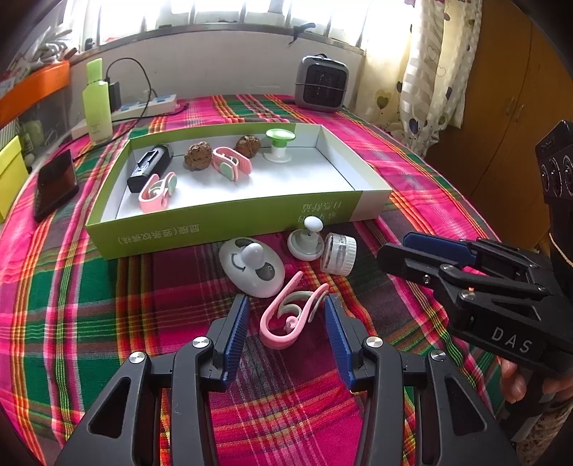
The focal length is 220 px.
If both were identical tools, which would look smaller to this wrist camera, the grey heater or the jar? the grey heater
Suppose a haze effect is added that grows stronger toward the bottom of the picture; which of the jar or the grey heater looks hazier? the jar
If this were one lens of a stereo pair, which would show the smaller disparity between left and right images: the jar or the grey heater? the grey heater
